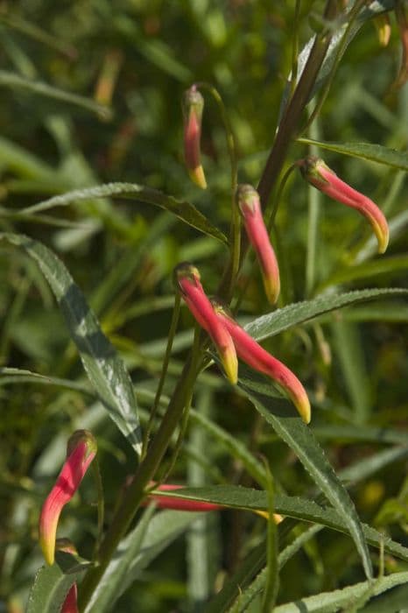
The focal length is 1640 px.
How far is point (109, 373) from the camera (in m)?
0.454
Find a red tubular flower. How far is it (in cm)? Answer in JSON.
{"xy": [66, 488], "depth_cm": 41.0}
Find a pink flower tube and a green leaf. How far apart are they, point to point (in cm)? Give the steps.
Pink flower tube: at (193, 503), depth ≈ 45.0 cm
Green leaf: at (136, 195), depth ≈ 42.6 cm
Difference across the image ≈ 8.4 cm
Depth difference = 45.0 − 42.6 = 2.4 cm
Distance = √(difference across the image² + depth difference²) = √(8.4² + 2.4²) = 8.7 cm
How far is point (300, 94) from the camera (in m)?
0.411
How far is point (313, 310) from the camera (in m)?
0.422
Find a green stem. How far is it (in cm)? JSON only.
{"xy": [142, 479], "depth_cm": 43.1}
